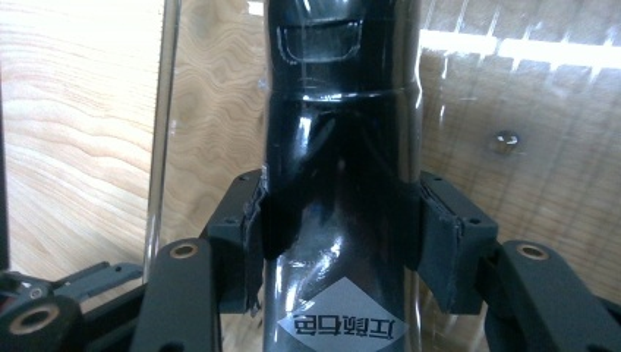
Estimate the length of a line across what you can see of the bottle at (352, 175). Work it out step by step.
True size ~ 4.0 cm
Edges: (264, 175), (418, 176)
Apparent size = sqrt((418 - 264)**2 + (176 - 175)**2) = 154 px
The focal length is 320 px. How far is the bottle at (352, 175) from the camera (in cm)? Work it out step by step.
Depth = focal length * true size / apparent size = 320 * 4.0 / 154 = 8.3 cm
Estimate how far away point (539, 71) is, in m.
0.101
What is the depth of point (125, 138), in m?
0.197
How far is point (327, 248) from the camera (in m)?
0.079
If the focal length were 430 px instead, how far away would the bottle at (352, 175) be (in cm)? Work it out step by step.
Depth = focal length * true size / apparent size = 430 * 4.0 / 154 = 11.2 cm
